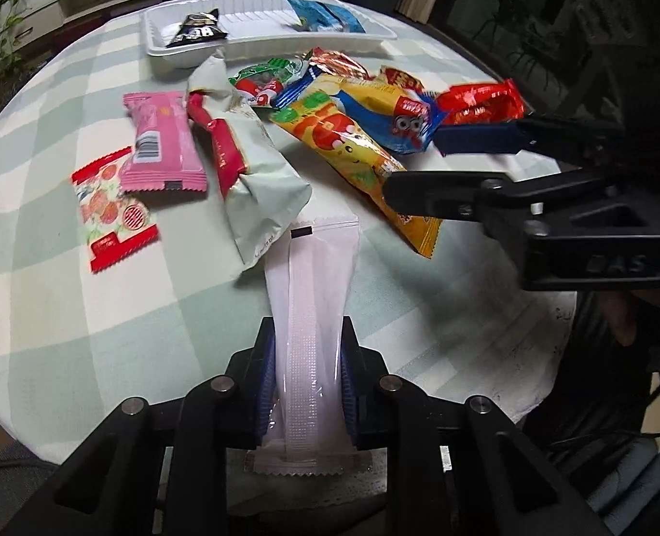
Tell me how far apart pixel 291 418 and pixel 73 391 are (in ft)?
0.38

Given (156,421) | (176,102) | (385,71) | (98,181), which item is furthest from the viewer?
(385,71)

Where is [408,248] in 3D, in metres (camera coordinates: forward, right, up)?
(0.178, 0.048, 0.011)

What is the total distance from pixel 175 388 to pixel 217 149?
0.13 meters

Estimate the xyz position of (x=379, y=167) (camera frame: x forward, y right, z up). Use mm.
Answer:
(161, 29, 56)

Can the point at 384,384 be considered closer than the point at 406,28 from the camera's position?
Yes

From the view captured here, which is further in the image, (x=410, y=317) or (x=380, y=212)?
(x=380, y=212)

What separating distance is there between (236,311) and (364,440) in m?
0.09

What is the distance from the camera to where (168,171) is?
14.6 cm

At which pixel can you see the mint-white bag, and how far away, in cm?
[261, 184], 12.7 cm

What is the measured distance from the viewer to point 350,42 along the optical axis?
26.3cm

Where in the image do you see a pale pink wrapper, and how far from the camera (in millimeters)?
(311,308), 116 millimeters

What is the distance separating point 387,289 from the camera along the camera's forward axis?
6.41 inches

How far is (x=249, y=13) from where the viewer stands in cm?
30.3

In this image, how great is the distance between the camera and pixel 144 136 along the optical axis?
0.15m

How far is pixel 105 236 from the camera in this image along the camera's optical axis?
0.13m

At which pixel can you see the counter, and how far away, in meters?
[50, 288], 0.113 meters

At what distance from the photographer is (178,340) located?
126mm

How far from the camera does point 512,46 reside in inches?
66.04

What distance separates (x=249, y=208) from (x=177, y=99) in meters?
0.13
